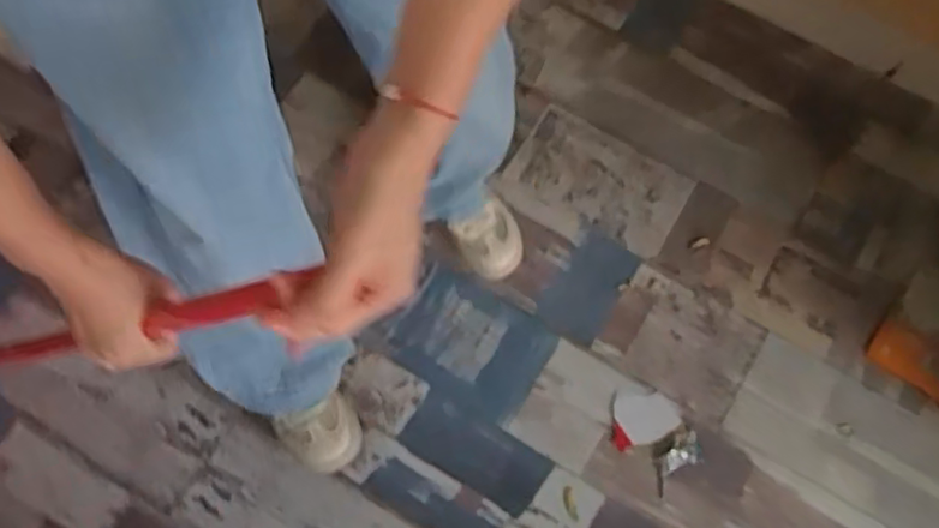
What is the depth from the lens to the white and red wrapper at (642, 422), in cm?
113.9
